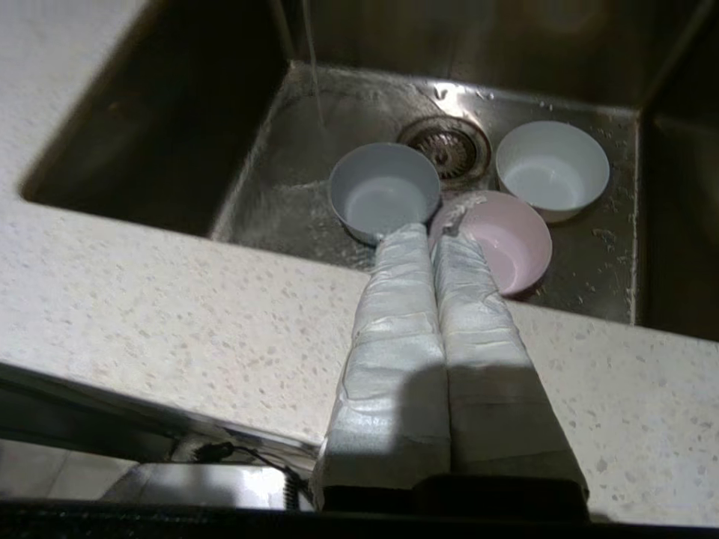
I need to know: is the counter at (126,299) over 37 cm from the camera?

no

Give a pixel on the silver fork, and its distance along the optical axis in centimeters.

No silver fork in view, so I can't say.

